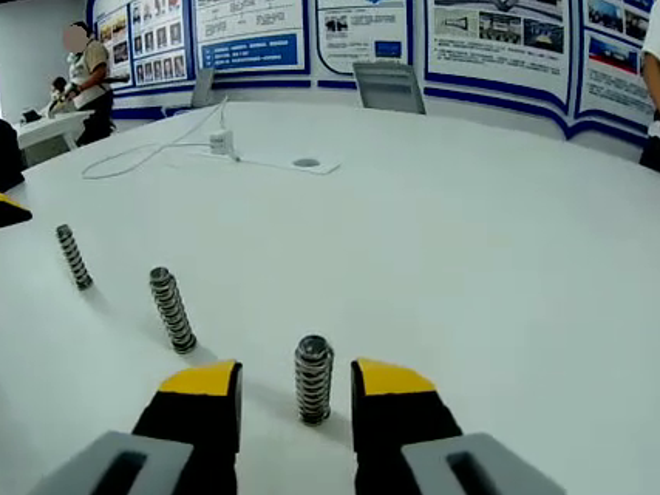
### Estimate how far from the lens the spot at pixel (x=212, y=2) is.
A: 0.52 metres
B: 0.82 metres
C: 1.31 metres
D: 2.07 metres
D

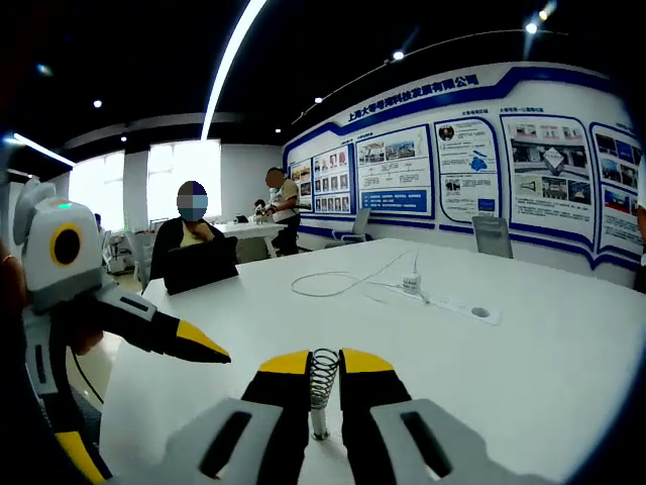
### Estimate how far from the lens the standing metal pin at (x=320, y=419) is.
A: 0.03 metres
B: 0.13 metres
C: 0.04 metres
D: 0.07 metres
B

